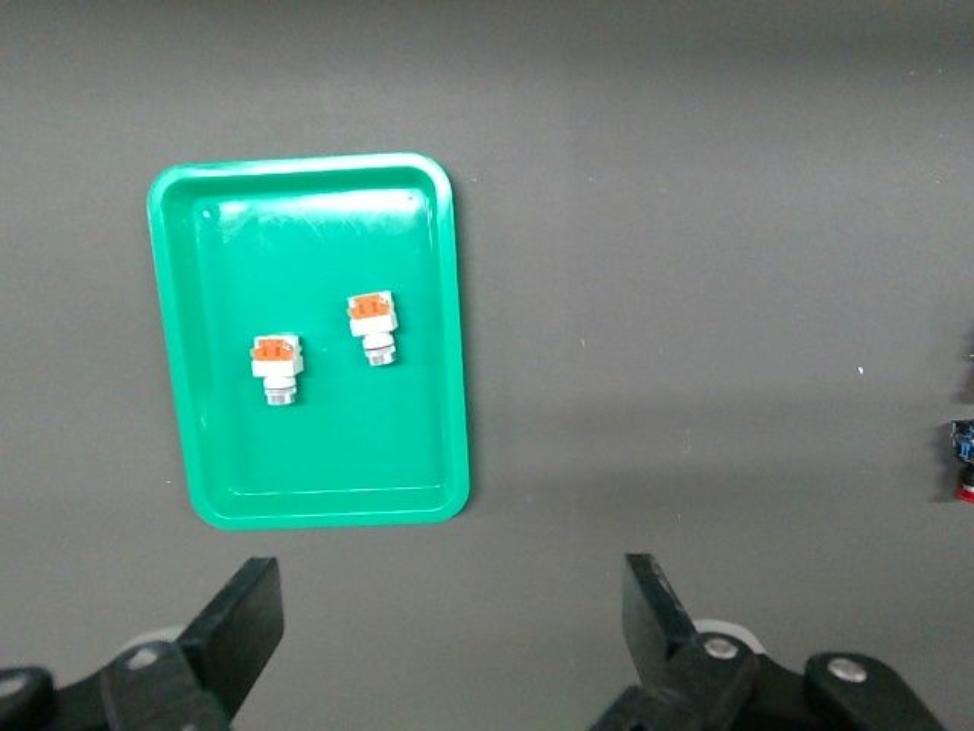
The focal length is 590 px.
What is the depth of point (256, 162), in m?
0.508
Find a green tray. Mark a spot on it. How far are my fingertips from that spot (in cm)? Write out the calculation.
Where the fingertips would meet: at (454, 595), depth: about 16.4 cm
Green tray: at (265, 244), depth: about 53.8 cm
Forward = object depth - fingertip depth = 53.8 - 16.4 = 37.4 cm
Right of the fingertips: about -19.6 cm
Down from the fingertips: about -17.9 cm
Distance = sqrt(forward^2 + right^2 + down^2) = sqrt(37.4^2 + (-19.6)^2 + (-17.9)^2) = 45.9 cm
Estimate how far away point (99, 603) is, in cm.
60.7
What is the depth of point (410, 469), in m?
0.573
